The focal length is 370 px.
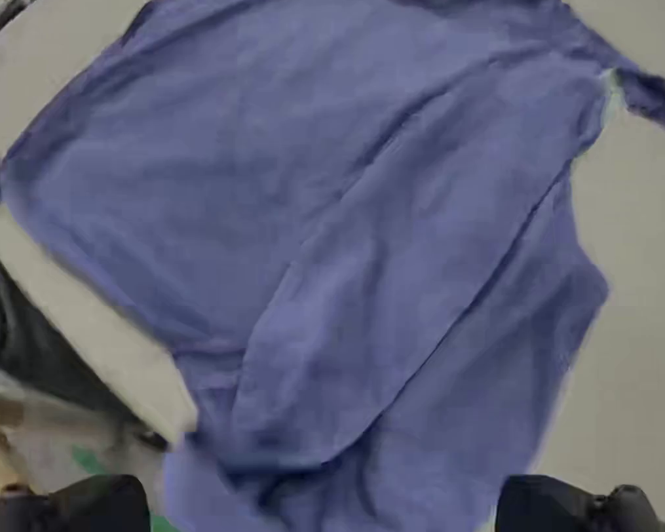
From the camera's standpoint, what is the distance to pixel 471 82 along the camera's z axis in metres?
0.295

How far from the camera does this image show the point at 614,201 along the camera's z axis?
260mm

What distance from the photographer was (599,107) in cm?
27.7

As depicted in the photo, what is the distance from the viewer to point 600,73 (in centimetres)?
28.9

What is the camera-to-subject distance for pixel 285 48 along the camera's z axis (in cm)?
32.9

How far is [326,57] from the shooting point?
1.053ft
